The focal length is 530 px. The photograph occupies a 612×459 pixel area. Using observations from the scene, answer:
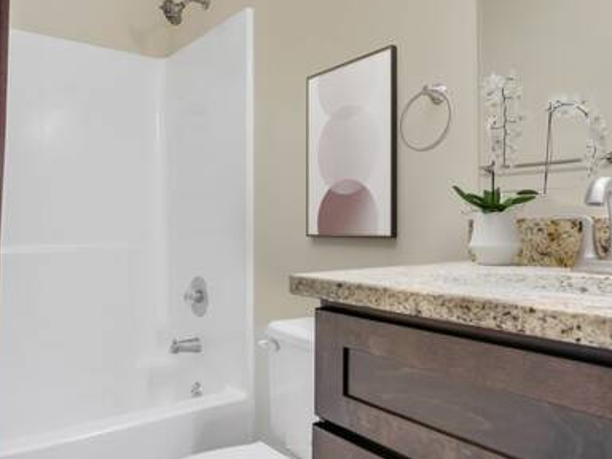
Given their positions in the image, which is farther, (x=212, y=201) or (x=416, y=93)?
(x=212, y=201)

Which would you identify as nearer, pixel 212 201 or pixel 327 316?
pixel 327 316

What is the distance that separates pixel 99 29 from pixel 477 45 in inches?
73.4

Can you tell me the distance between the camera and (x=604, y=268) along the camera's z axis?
1012 millimetres

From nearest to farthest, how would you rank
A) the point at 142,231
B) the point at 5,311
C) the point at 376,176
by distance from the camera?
the point at 376,176
the point at 5,311
the point at 142,231

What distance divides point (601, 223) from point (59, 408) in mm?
2140

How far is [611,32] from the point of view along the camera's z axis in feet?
3.46

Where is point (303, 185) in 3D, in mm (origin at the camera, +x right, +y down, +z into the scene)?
(-12, -149, 1803)

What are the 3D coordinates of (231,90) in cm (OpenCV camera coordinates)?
(-30, -56, 211)

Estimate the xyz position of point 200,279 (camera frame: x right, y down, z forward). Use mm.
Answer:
(-467, 219, 2295)

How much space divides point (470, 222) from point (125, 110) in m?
1.81

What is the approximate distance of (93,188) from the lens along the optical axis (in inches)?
93.7

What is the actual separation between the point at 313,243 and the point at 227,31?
0.99 meters

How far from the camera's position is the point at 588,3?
1089 mm

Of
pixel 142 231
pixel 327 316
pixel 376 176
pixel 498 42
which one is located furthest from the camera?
pixel 142 231

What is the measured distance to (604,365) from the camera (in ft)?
1.70

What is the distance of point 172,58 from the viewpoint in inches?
99.7

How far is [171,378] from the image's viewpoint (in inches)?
95.0

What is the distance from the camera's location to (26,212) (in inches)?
85.5

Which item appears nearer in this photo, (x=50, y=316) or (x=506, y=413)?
(x=506, y=413)

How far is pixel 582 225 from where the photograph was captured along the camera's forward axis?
3.56ft

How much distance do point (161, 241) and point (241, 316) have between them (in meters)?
0.76

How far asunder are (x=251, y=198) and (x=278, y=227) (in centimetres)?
20
